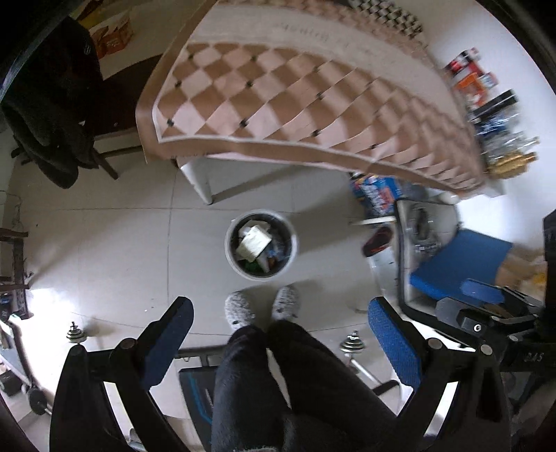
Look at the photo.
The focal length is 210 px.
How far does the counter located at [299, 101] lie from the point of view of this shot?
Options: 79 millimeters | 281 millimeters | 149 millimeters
281 millimeters
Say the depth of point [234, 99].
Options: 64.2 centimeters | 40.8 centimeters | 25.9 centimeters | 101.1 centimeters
25.9 centimeters
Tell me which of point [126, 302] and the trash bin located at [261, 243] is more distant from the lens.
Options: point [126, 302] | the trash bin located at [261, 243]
point [126, 302]
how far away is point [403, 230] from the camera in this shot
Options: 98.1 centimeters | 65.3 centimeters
65.3 centimeters
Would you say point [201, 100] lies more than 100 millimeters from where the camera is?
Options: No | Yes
Yes
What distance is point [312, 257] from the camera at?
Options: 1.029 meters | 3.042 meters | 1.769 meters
1.029 meters
